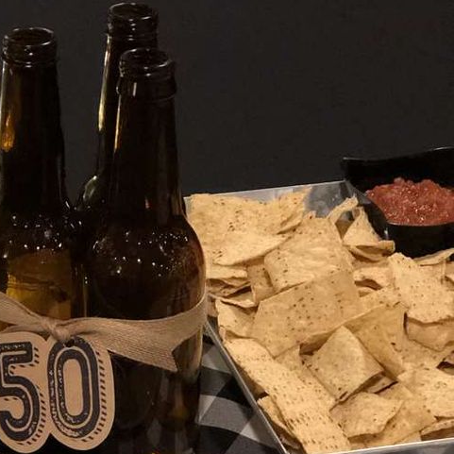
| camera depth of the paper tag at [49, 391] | 99.8 cm |
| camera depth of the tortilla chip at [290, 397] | 101.1 cm |
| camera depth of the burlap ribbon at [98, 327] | 96.7 cm |
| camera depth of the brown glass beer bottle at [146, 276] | 97.5 cm |
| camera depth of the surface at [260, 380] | 102.5 cm |
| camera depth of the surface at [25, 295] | 101.0 cm |
